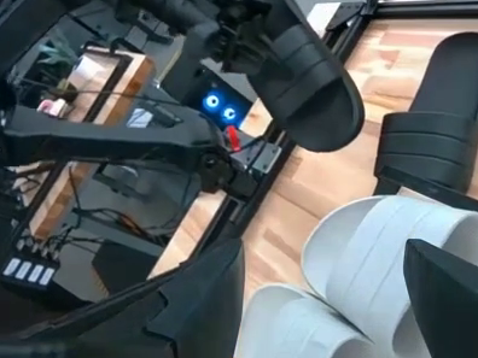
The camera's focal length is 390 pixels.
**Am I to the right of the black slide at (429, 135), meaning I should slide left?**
no

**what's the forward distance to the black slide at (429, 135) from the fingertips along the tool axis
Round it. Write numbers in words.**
thirteen inches

